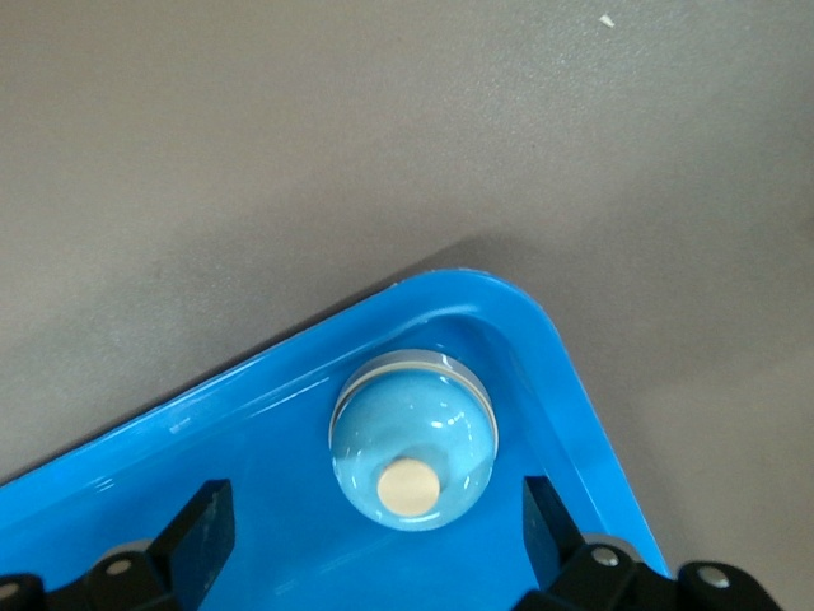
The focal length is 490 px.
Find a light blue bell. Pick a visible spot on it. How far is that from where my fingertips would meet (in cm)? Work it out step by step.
Where the fingertips would meet: pixel (377, 486), depth ~ 16.4 cm
Light blue bell: pixel (413, 437), depth ~ 16.1 cm
Ahead = object depth - fingertip depth = 16.1 - 16.4 = -0.3 cm
Right of the fingertips ~ 1.2 cm
Down from the fingertips ~ -1.7 cm
Total distance = sqrt(ahead**2 + right**2 + down**2) = sqrt((-0.3)**2 + 1.2**2 + (-1.7)**2) = 2.1 cm
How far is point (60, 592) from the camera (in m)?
0.103
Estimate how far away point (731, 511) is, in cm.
20.6
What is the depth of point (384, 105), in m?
0.171
